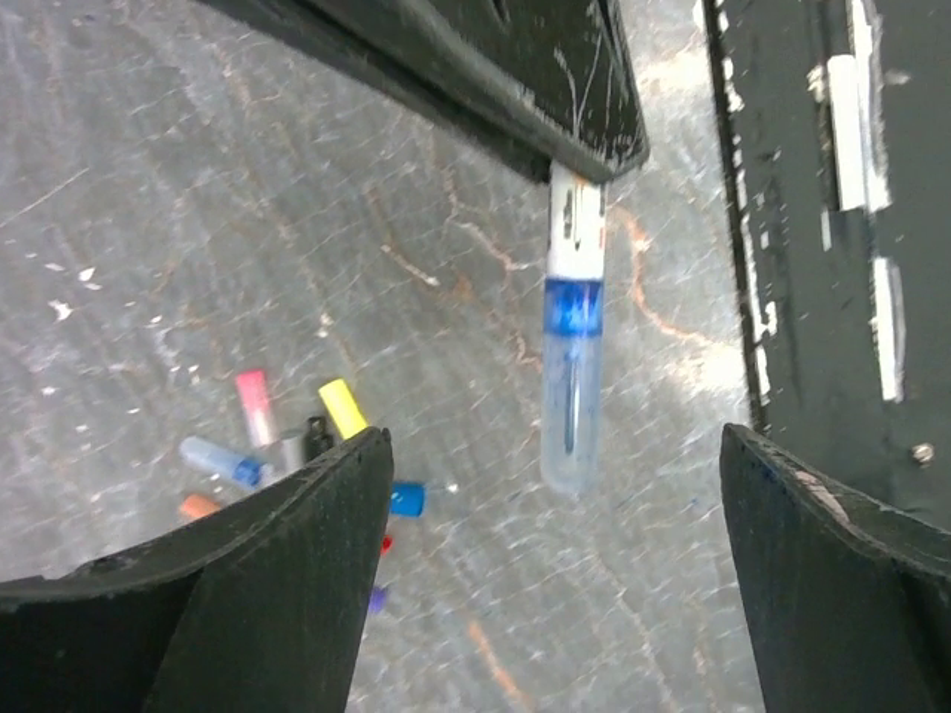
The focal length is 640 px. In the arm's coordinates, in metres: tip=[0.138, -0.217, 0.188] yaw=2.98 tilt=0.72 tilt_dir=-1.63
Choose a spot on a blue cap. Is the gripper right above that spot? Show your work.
Blue cap: at (406, 490)
Going straight down, the gripper lands at: (554, 438)
Offset right in the image ≈ -0.096 m
Offset up in the image ≈ -0.082 m
Image right, in the arm's axes = (cos(yaw), sin(yaw)) = (cos(2.98), sin(2.98)) = (-0.987, 0.161)
Image up, in the arm's axes = (-sin(yaw), cos(yaw)) = (-0.161, -0.987)
Move = offset right × image right + offset up × image up = -0.096 × (-0.987, 0.161) + (-0.082) × (-0.161, -0.987) = (0.108, 0.065) m
New position = tip + move = (0.138, -0.217) + (0.108, 0.065) = (0.246, -0.152) m
Distance to move = √(0.108² + 0.065²) = 0.126 m
Lined up (within 0.02 m)? 0.126 ≥ 0.02, so no
